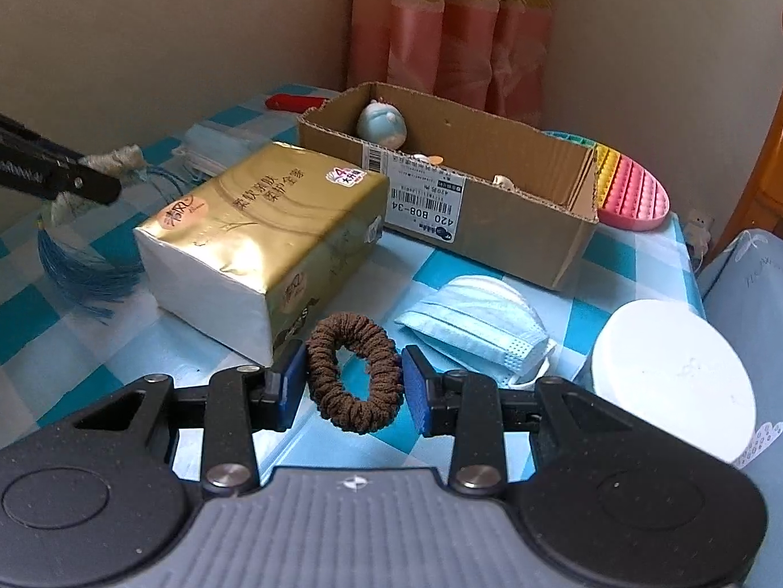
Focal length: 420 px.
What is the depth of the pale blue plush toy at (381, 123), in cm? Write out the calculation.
Actual size ~ 4.6 cm
Endpoints: (360, 116), (406, 133)
Size in the image = sqrt((406 - 360)**2 + (133 - 116)**2) = 49 px
Depth = focal length * actual size / size in the image = 420 * 4.6 / 49 = 39.4 cm
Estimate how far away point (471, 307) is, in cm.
22.9
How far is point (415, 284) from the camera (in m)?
0.284
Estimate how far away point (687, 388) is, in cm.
13.8
